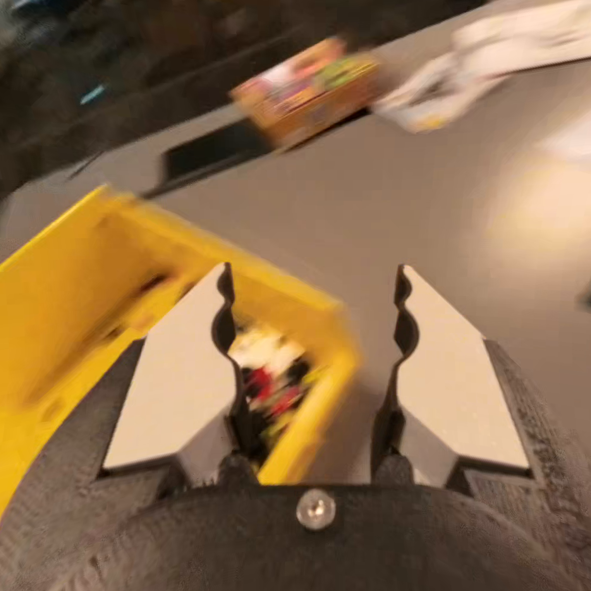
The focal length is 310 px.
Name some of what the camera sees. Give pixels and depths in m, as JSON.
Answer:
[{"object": "yellow bin", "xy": [68, 307], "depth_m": 0.335}, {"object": "colourful cardboard box", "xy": [309, 94], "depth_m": 0.419}]

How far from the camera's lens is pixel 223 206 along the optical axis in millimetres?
421

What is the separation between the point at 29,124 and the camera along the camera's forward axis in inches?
106.19

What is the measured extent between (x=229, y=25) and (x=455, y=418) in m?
2.964

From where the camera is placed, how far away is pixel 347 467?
0.229m

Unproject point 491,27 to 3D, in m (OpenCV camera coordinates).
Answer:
(0.312, -0.425, 0.472)

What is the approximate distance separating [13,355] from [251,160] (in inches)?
13.83

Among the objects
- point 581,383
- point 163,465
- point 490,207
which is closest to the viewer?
point 163,465

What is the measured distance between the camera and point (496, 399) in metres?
0.069

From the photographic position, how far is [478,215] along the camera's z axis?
1.018 ft

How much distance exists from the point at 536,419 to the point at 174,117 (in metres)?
2.512

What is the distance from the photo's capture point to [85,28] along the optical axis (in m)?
3.145

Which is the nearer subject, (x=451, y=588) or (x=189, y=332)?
(x=451, y=588)

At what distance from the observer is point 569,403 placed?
0.687 ft

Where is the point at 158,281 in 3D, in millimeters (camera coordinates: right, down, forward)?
(-155, -17, 373)

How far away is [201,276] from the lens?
0.983 ft

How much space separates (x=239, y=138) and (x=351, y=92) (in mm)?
182

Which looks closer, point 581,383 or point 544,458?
point 544,458
